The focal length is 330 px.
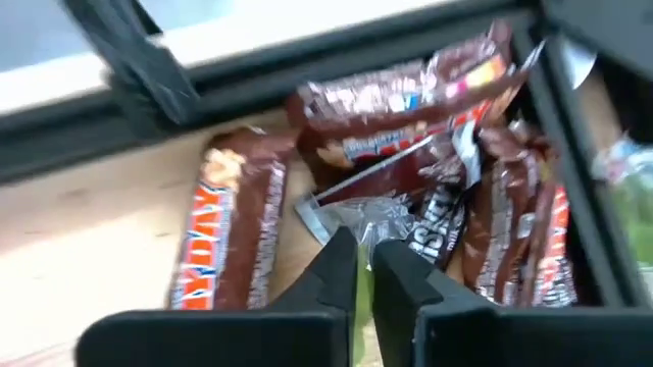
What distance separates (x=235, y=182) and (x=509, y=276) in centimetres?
10.5

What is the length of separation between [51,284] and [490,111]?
0.183 meters

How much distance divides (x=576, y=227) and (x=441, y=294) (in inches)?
4.13

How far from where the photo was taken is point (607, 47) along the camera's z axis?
13.7 centimetres

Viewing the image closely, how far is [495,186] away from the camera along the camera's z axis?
0.126 metres

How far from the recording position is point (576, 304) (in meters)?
0.137

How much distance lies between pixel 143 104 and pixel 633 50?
0.194 meters

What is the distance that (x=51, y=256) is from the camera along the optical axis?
0.129 meters

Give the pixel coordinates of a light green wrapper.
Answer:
(363, 291)

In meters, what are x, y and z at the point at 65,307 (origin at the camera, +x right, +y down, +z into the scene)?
(-0.105, 0.049, 0.128)

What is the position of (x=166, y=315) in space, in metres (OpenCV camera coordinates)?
(-0.018, 0.014, 0.035)

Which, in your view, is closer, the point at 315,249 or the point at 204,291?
the point at 204,291

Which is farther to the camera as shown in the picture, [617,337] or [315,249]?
[315,249]

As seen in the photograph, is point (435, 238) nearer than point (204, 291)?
No

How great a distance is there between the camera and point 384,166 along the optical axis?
121 mm

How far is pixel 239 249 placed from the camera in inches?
4.45

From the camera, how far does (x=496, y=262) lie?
125mm

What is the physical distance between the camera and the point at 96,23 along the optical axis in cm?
9.4
